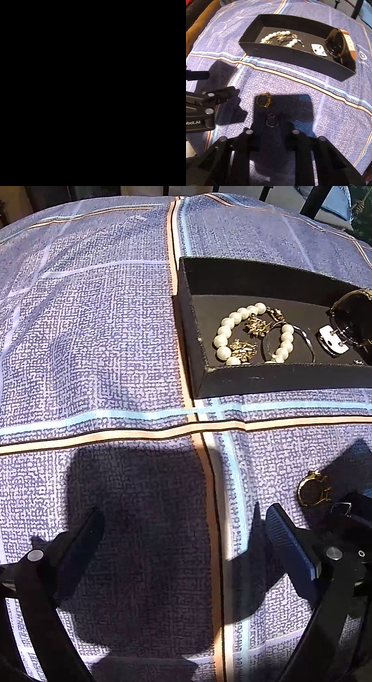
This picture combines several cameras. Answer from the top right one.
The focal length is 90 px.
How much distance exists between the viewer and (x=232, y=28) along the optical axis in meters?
0.181

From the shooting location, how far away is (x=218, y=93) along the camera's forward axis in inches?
3.26

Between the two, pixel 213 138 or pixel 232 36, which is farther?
pixel 232 36

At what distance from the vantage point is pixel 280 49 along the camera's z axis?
116 mm

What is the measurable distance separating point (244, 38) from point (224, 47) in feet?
0.278

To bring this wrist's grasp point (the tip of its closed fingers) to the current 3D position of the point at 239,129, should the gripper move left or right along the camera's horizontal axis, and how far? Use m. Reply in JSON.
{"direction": "left", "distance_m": 0.054}

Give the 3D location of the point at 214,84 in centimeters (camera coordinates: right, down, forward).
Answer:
(-13.8, -1.8, 15.0)

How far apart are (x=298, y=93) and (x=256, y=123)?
0.254ft

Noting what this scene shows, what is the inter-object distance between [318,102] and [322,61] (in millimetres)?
64

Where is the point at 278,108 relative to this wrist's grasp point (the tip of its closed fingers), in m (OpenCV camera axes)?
(0.009, -0.012, 0.004)

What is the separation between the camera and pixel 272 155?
0.370 feet

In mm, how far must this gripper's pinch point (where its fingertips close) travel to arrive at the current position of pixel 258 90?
49

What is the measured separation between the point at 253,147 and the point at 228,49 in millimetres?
208

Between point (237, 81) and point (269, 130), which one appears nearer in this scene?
point (269, 130)

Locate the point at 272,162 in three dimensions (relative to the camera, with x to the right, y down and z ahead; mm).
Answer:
(-8, 112, 109)

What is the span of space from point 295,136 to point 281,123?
27mm

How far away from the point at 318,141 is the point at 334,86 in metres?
0.110

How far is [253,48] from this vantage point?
130mm

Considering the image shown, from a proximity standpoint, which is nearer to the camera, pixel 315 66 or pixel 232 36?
pixel 315 66

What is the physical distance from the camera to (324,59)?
10.3 cm

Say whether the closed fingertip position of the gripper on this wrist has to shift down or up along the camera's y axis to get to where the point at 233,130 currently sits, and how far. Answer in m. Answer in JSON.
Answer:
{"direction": "down", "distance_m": 0.028}

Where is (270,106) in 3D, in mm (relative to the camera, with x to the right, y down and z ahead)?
(-13, 22, 134)

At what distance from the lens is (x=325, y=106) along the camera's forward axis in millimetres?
130

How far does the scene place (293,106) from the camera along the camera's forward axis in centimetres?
13.2

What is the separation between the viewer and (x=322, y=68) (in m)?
0.125
